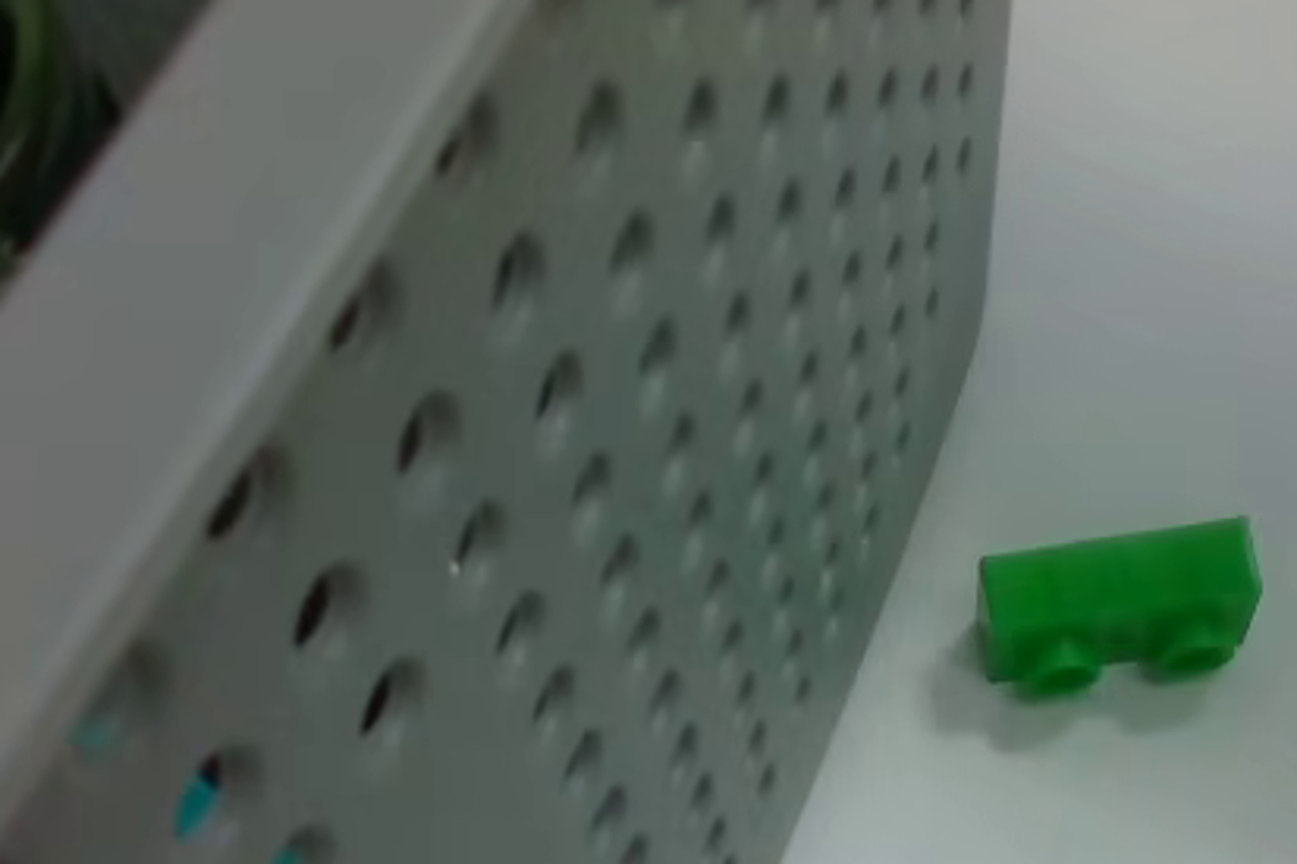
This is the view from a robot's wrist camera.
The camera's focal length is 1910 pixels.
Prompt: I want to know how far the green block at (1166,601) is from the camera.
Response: 21.7 cm

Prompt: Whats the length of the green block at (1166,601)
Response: 3.2 cm

